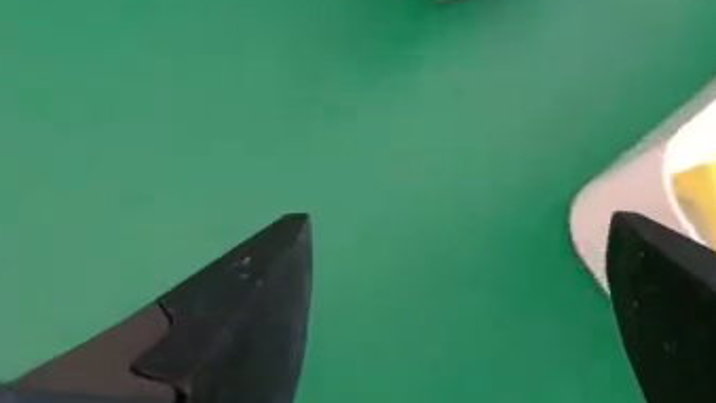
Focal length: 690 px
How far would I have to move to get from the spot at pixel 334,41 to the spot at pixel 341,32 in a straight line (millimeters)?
6

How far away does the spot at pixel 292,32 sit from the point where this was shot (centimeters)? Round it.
31

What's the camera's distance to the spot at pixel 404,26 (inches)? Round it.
13

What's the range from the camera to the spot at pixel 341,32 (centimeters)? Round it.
31

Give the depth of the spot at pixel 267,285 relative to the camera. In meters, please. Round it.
0.08

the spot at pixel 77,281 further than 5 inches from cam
Yes.

